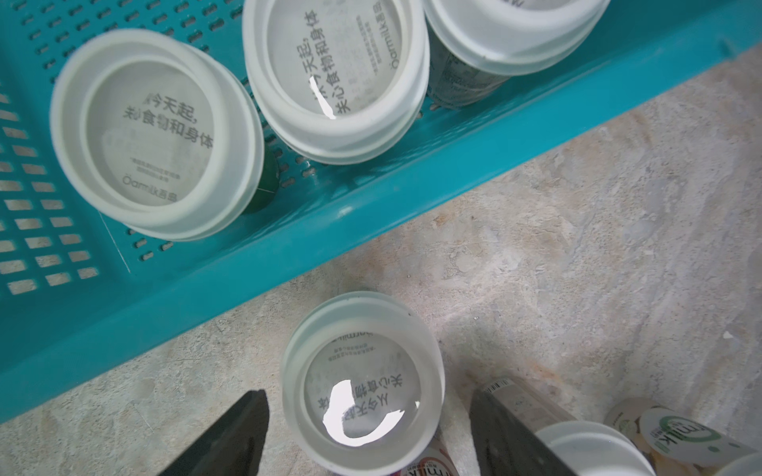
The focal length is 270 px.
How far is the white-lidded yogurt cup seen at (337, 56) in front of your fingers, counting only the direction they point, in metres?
Something like 0.056 m.
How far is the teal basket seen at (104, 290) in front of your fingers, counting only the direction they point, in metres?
Something like 0.073 m.
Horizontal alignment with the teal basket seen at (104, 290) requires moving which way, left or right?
Pretty sure it's left.
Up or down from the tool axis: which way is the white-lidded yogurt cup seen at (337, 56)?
It's up.
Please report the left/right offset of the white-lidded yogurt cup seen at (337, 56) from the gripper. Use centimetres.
It comes to 1.3 cm left.
